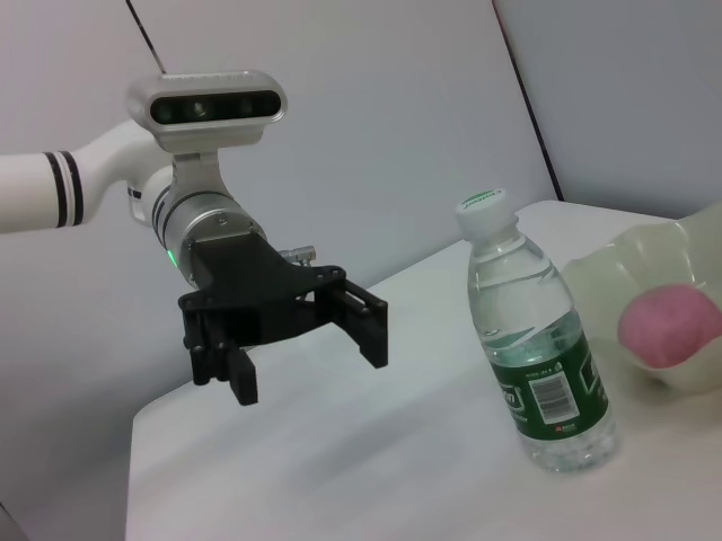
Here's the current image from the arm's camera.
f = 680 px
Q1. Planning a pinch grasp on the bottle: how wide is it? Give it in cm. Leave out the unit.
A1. 5.7

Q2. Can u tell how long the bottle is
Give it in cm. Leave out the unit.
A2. 17.8

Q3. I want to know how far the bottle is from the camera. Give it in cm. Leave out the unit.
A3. 38.7

